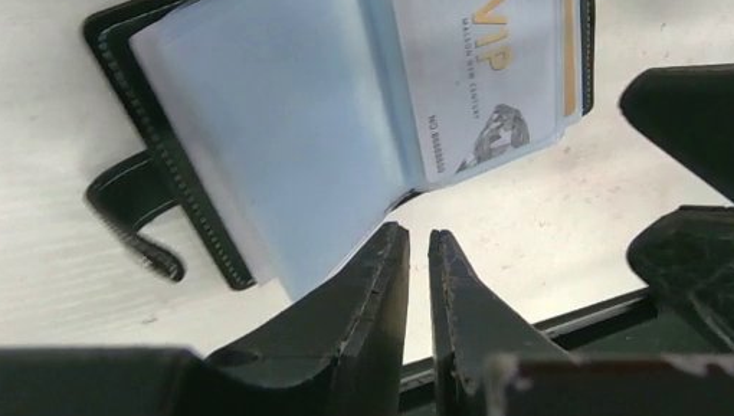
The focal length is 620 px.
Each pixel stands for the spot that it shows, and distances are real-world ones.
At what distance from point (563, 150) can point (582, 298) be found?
108mm

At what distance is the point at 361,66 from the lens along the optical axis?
0.194m

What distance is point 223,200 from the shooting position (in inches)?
7.48

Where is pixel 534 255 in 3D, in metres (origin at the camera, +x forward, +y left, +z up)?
(0.295, -0.081, -0.023)

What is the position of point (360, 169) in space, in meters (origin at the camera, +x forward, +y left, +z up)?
(0.207, 0.002, 0.013)

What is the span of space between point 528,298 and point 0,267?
0.737 ft

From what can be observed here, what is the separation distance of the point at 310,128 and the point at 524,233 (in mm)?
134

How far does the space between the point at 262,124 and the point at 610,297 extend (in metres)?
0.247

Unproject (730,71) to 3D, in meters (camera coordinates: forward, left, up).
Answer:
(0.143, -0.090, 0.034)

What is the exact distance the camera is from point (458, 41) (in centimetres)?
19.8

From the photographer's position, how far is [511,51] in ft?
0.677

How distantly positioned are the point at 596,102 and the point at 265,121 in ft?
0.486

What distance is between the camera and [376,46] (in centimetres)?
19.1

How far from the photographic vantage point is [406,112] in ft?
0.680

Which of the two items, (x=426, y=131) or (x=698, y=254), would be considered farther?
(x=426, y=131)

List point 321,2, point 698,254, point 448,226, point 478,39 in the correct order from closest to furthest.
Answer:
point 698,254, point 321,2, point 478,39, point 448,226

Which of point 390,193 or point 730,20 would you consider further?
point 730,20

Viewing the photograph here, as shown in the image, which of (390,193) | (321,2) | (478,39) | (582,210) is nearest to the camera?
(321,2)

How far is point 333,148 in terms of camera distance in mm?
198

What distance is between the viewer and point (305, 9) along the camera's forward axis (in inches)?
6.94

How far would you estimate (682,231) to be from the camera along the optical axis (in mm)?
95

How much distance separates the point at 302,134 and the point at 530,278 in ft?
0.532

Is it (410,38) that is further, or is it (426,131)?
(426,131)
